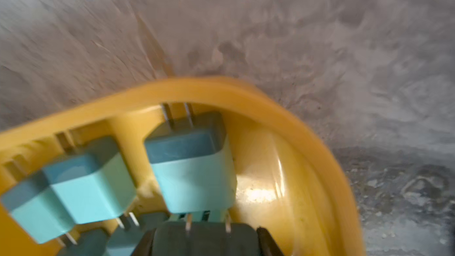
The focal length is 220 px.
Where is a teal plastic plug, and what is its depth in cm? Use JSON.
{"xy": [31, 202], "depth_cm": 14.6}
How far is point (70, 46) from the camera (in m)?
0.138
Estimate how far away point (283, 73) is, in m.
0.114
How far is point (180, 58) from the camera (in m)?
0.124
